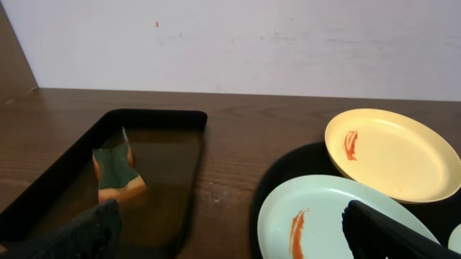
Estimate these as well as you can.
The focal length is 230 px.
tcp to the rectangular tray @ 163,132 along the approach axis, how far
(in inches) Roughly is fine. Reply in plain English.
Depth-wise, along the approach, the rectangular tray @ 163,132 lies in front of the fingers by 13in.

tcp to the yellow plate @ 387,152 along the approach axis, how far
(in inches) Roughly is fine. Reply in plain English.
Depth-wise, along the approach, the yellow plate @ 387,152 lies in front of the fingers by 10in.

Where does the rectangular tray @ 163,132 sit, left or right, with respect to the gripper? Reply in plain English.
The side of the gripper that the rectangular tray @ 163,132 is on is the left.

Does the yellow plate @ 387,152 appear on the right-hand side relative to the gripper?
yes

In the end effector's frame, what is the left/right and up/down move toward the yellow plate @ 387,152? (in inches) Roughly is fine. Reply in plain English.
The alignment correction needed for the yellow plate @ 387,152 in the gripper frame is 10in to the right and 5in down.

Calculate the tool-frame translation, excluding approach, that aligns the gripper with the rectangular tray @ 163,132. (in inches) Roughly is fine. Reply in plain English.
The in-plane displacement from the gripper axis to the rectangular tray @ 163,132 amounts to 5in to the left and 5in down.

